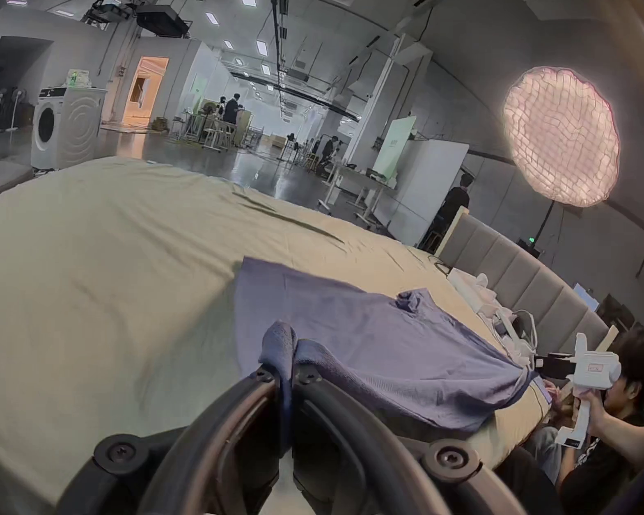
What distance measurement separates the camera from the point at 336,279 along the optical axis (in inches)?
22.46

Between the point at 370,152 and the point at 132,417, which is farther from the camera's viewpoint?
the point at 370,152

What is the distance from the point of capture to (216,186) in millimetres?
834

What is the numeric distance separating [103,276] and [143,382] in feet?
0.636

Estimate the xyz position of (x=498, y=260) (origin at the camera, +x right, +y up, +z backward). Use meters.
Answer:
(0.928, -0.014, -1.004)

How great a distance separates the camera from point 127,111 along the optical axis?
4263mm

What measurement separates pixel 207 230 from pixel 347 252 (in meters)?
0.452

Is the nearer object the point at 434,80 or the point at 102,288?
the point at 102,288

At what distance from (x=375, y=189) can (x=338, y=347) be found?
12.342 ft

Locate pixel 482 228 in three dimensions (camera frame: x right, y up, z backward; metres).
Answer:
(0.928, 0.164, -1.142)

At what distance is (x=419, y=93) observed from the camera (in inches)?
207.67

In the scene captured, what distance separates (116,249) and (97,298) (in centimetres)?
13.1

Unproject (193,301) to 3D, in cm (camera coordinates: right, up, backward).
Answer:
(-18.9, -6.6, -30.7)

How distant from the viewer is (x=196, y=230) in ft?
1.589

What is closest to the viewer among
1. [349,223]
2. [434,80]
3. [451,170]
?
[349,223]

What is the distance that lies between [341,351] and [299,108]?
7.338 meters

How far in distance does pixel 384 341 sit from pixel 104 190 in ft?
2.625

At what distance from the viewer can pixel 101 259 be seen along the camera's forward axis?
0.269 m

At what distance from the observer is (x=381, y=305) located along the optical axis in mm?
502

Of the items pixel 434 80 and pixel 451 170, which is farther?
pixel 434 80

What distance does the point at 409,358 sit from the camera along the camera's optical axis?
36.2 cm

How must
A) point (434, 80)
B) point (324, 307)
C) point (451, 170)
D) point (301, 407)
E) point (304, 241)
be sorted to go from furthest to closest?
point (434, 80)
point (451, 170)
point (304, 241)
point (324, 307)
point (301, 407)

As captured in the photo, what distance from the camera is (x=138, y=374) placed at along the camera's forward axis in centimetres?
17.6
